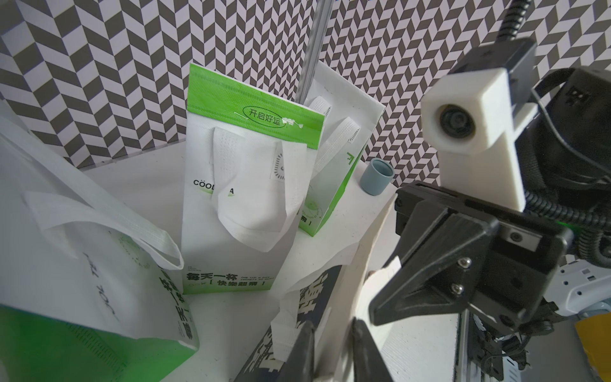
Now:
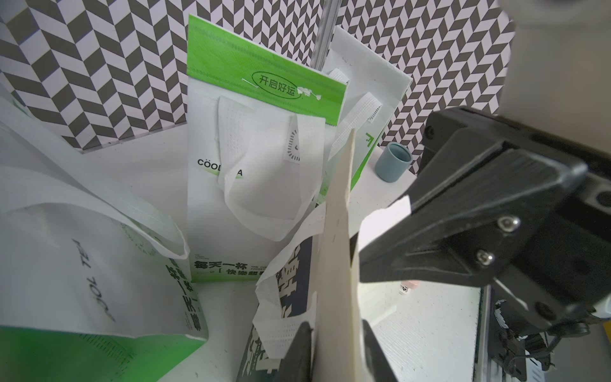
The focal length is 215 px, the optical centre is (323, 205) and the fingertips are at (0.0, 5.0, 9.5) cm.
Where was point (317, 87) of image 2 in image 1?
[300, 118]
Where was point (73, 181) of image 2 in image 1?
[85, 202]
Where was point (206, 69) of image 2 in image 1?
[203, 105]
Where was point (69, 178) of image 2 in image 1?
[81, 200]
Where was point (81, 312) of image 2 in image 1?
[95, 312]
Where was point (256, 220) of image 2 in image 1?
[246, 233]
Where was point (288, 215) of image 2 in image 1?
[275, 227]
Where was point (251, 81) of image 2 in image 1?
[242, 114]
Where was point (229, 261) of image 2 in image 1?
[220, 272]
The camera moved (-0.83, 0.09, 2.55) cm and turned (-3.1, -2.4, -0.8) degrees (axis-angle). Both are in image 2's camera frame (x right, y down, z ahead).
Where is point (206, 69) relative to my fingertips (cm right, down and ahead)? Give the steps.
Match in image 1: (203, 105)
Lens distortion: small
Without the rotation = (203, 105) rotated by (3.1, 2.4, 0.8) degrees = (213, 91)
Parallax in y = 91 - 69 = 22 px
Pixels from centre = 91 - 205 = -114 px
Depth = (focal length * move down - pixels from centre * move ahead) / parallax = (215 * 0.09 - (-114) * 2.55) / 22 = (19.35 - (-290.7)) / 22 = 310.05 / 22 = 14.1 cm
Right of the camera ≈ -7.8 cm
Down from the camera ≈ -8.4 cm
Offset = (right, down, depth) - fingertips = (-7.8, -8.4, 14.1) - (0.0, 5.0, 9.5) = (-7.8, -13.4, 4.6) cm
Between the fingers? no
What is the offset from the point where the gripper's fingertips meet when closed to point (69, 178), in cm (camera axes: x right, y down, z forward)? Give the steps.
Match in image 1: (81, 200)
Lens distortion: small
Without the rotation = (81, 200) rotated by (3.1, 2.4, 0.8) degrees = (100, 186)
Parallax in x = 100 - 69 = 31 px
Pixels from centre = 100 - 323 = -223 px
Depth = (focal length * move right - pixels from centre * move ahead) / parallax = (215 * (-0.83) - (-223) * 2.55) / 31 = (-178.45 - (-568.65)) / 31 = 390.2 / 31 = 12.6 cm
Right of the camera = (x - centre x) * depth / focal length = (69 - 323) * 12.6 / 215 = -14.9 cm
Down from the camera = (y - centre y) * depth / focal length = (178 - 205) * 12.6 / 215 = -1.6 cm
Offset = (right, down, depth) - fingertips = (-14.9, -1.6, 12.6) - (0.0, 5.0, 9.5) = (-14.9, -6.6, 3.1) cm
Between the fingers? no
